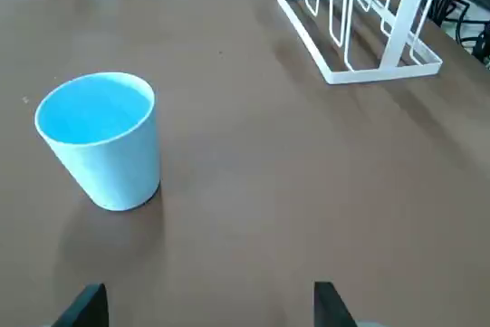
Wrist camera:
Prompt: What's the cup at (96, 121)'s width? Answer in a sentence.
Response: I'd estimate 6.7 cm.

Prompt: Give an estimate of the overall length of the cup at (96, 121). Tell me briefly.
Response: Around 9.8 cm, longest side.

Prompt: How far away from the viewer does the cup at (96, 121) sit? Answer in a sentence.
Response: The depth is 27.1 cm.

